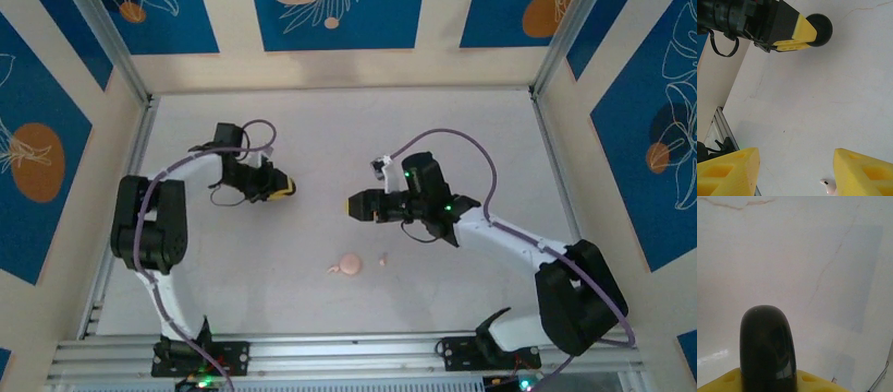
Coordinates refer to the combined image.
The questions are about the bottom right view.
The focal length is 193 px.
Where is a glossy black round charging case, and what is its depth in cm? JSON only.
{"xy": [767, 364], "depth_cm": 6.2}
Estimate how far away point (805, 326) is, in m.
0.218
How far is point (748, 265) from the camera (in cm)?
13.8
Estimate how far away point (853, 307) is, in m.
0.314
